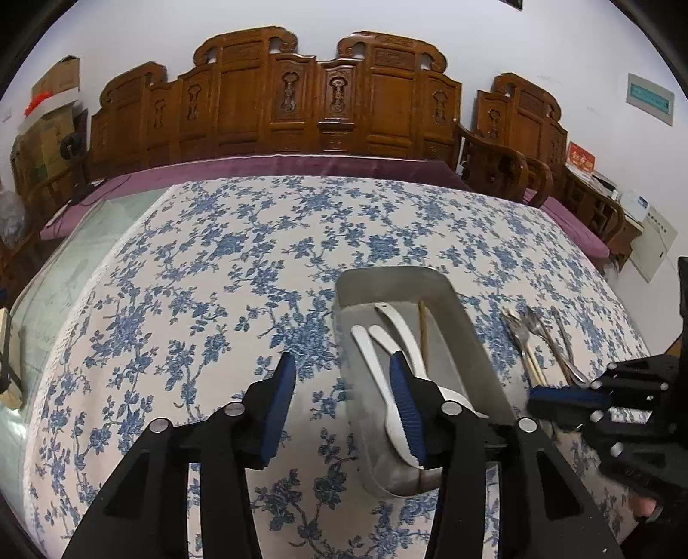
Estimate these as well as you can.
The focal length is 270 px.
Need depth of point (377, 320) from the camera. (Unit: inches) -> 11.3 inches
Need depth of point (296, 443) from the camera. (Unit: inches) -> 7.5 inches
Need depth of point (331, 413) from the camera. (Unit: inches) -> 8.3 inches
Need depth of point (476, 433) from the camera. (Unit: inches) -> 2.6 inches
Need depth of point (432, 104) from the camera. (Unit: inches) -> 38.2 inches
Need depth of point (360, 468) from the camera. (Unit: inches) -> 6.8 inches
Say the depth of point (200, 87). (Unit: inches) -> 33.4 inches
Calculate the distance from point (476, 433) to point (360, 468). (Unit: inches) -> 5.6 inches
